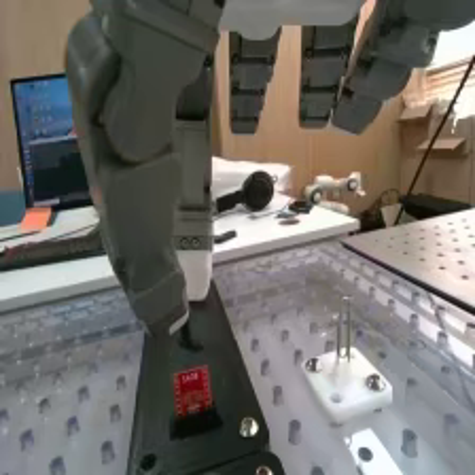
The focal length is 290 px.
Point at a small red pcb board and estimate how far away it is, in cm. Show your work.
Position in the image: (191, 389)
Edge pixels: (174, 392), (210, 392)
Apparent size = 210 - 174 = 36 px
Actual size ≈ 2.0 cm
Distance = focal length × actual size / apparent size = 290 × 2.0 / 36 = 16.1 cm
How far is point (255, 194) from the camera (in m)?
0.981
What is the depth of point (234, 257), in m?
0.683
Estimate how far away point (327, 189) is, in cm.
262.0
